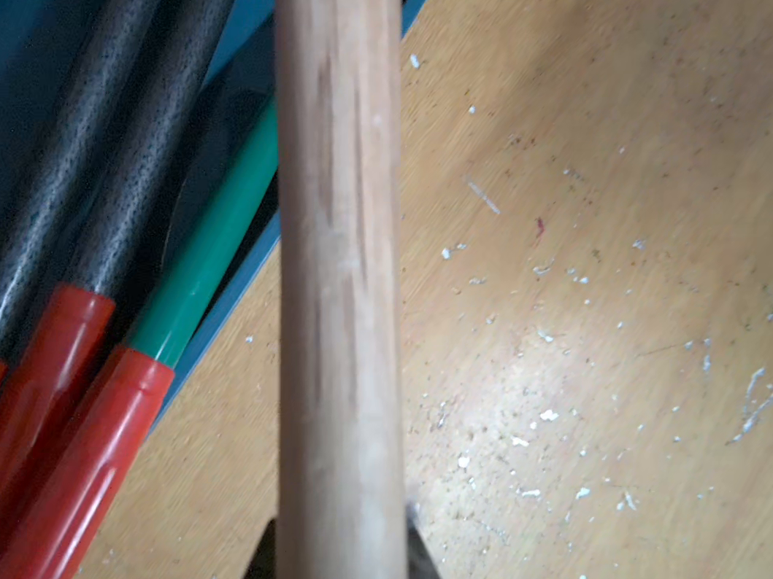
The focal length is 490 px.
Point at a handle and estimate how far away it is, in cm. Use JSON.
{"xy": [339, 553], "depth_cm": 6.4}
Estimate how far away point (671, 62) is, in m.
0.338
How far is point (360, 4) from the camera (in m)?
0.077
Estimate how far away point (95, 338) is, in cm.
19.5
